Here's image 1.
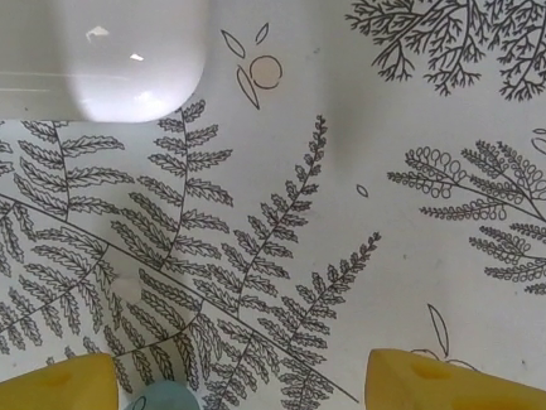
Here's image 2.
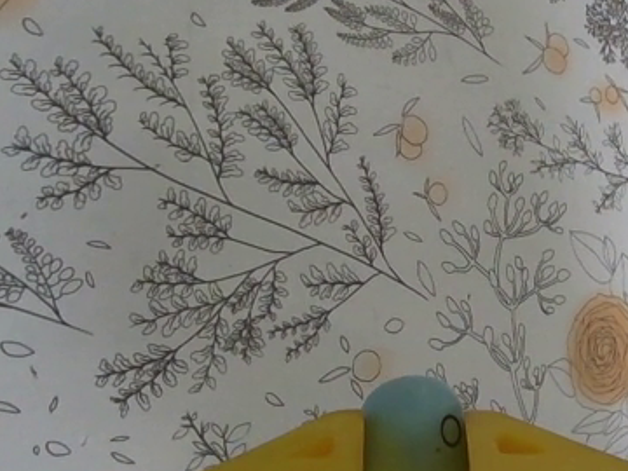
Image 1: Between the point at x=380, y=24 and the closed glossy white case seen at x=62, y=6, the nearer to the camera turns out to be the closed glossy white case seen at x=62, y=6.
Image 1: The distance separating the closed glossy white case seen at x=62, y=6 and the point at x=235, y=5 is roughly 1.5 inches.
